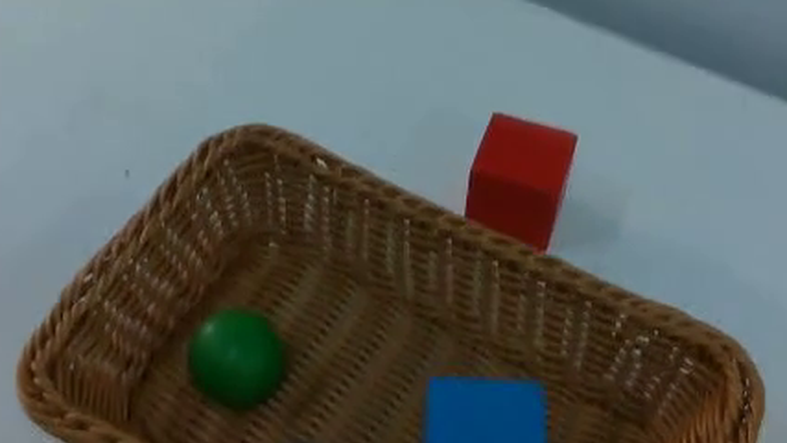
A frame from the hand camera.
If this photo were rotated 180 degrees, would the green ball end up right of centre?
Yes

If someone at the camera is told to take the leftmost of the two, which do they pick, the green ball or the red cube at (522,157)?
The green ball

